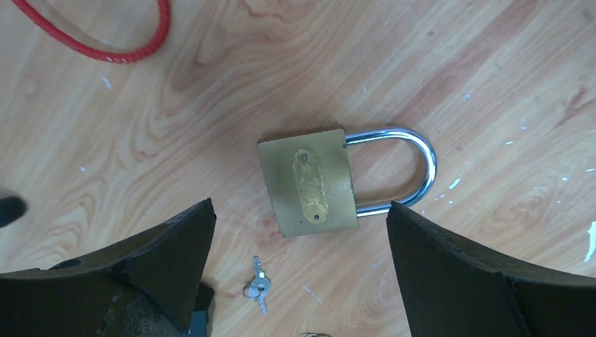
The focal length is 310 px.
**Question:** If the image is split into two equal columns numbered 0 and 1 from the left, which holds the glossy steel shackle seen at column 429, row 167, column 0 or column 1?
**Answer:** column 1

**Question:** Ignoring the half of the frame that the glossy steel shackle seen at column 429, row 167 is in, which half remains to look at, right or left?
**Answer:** left

